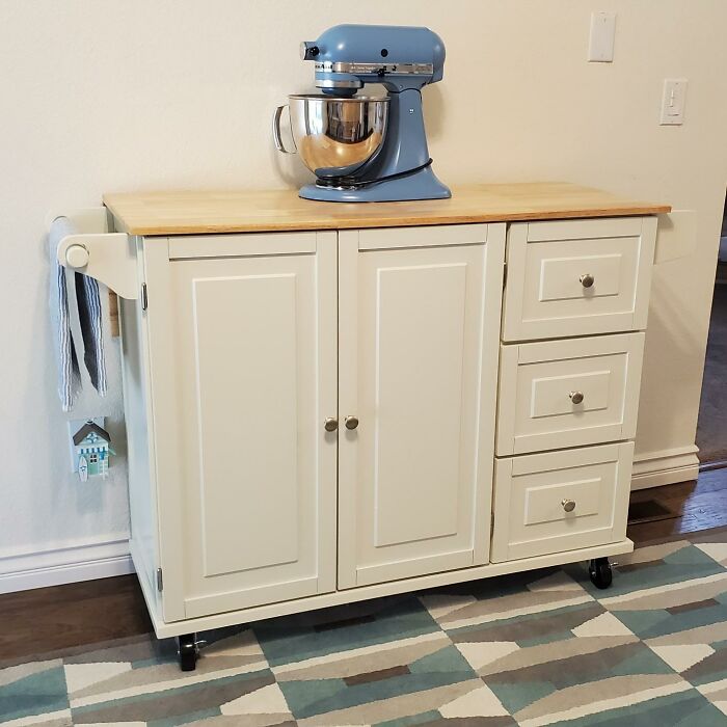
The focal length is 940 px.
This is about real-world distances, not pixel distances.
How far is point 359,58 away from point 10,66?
2.21ft

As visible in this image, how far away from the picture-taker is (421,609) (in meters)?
2.03

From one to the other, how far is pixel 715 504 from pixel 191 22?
71.0 inches

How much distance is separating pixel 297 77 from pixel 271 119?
11 cm

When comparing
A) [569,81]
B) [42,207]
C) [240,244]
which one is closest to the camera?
[240,244]

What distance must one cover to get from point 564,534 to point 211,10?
133 cm

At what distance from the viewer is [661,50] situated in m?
2.33

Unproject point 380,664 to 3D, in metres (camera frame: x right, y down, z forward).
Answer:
(0.03, 0.58, 1.83)

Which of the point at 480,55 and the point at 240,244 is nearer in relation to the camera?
the point at 240,244

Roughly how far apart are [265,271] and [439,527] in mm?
658

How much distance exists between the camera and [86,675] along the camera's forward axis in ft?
5.86

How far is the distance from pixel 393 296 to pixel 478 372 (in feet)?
0.83

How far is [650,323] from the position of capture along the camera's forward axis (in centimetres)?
254

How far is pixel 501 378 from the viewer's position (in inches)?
74.5

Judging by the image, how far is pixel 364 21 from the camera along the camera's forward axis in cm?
204

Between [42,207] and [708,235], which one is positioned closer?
[42,207]

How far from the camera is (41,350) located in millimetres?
1990

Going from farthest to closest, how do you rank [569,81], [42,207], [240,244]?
1. [569,81]
2. [42,207]
3. [240,244]

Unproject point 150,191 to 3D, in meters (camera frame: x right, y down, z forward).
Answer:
(-0.45, -0.36, 1.98)

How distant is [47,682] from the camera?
176cm

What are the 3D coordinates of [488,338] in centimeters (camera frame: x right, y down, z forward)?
(25, -5, 186)

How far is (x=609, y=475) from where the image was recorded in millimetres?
2061

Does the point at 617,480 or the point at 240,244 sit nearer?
the point at 240,244
